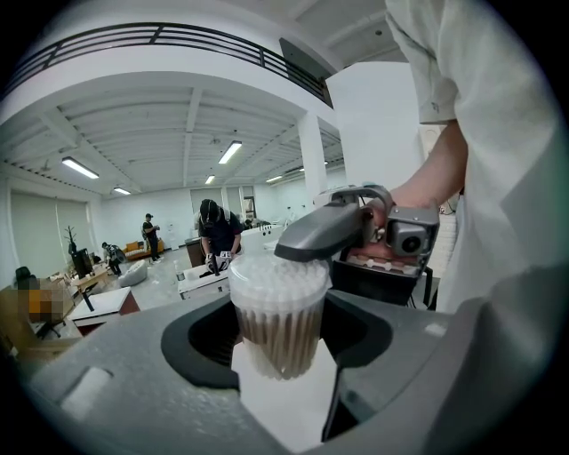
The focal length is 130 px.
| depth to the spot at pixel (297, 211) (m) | 5.4 |
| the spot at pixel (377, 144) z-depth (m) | 1.8 |
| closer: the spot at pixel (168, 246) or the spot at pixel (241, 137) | spot at pixel (241, 137) |
